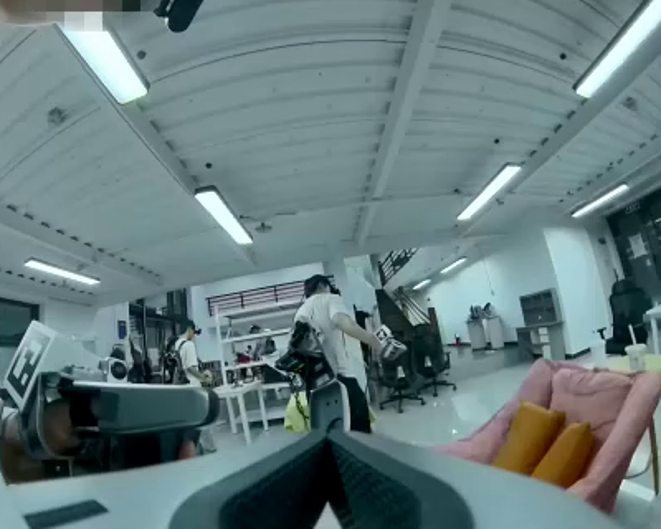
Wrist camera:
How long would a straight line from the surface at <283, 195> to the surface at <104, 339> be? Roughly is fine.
Looks like 4.3 meters.
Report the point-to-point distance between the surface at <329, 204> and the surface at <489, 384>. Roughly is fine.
About 3.6 meters.
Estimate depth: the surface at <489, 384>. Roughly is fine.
Somewhere near 3.2 meters.
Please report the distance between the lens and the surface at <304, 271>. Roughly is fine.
Approximately 4.5 meters.
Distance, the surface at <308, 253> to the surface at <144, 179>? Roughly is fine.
Roughly 2.7 meters in a straight line.
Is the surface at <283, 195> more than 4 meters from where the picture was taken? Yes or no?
no
